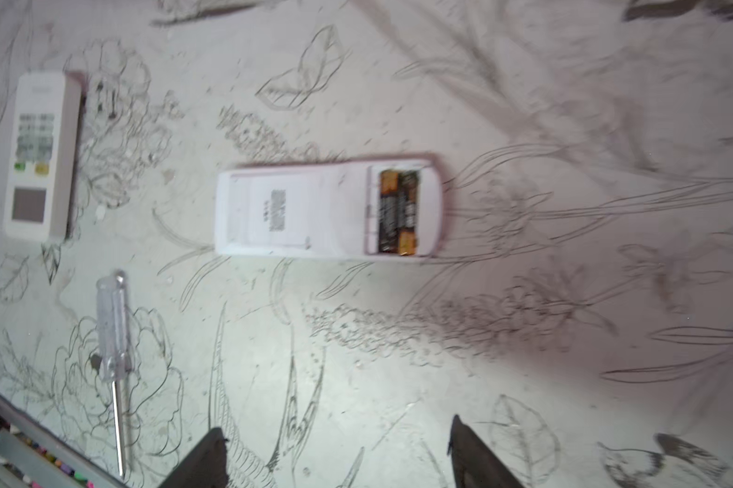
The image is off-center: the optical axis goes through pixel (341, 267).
### Report the 3D vector pointing from the gripper's fingertips to the batteries. Axes: x right, y up, z forward. Units: millimetres.
35, 79, 87

### how far away is the face-down remote from the gripper's fingertips in x, y and z? use millimetres and camera axes x right, y up, z forward, measuring from the fingertips.
-35, 82, 105

